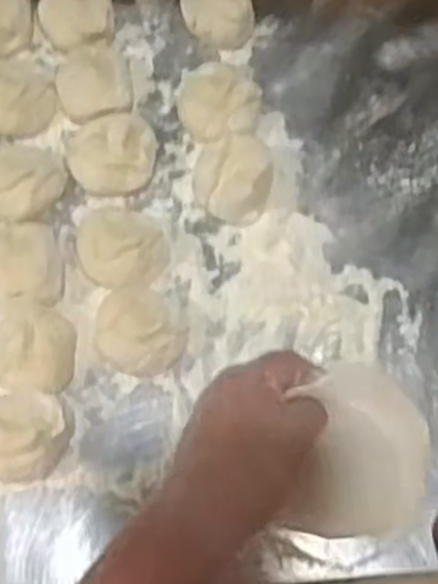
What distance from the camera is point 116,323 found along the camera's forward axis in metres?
0.513

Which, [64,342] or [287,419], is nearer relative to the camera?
[287,419]

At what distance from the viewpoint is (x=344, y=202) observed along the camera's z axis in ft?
1.863

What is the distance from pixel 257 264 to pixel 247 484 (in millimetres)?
167

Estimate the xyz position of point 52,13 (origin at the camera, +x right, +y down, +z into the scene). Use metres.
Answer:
(-0.110, -0.184, 0.569)

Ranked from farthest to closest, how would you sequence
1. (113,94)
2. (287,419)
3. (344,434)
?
(113,94) > (344,434) > (287,419)

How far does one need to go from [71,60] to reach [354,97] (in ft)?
0.618

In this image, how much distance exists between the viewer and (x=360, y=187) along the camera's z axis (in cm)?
57.2

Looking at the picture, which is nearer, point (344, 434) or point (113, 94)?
point (344, 434)

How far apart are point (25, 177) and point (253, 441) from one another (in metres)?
0.224

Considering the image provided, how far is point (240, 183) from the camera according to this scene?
1.737 feet

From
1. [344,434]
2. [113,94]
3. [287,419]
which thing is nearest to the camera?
[287,419]

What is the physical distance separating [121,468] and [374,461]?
0.141 metres

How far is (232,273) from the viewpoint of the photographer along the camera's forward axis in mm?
553

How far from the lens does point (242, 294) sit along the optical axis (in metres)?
0.549

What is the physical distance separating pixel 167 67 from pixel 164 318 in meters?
0.184

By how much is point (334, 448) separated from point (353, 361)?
2.65 inches

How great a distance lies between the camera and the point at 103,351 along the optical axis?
1.706 ft

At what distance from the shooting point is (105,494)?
0.513 meters

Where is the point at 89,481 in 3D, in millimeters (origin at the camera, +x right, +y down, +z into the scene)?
(-74, 107, 515)

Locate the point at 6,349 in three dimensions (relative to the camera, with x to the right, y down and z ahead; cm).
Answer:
(-12.0, 3.3, 50.3)

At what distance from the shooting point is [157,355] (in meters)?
0.519

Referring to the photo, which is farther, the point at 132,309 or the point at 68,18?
the point at 68,18
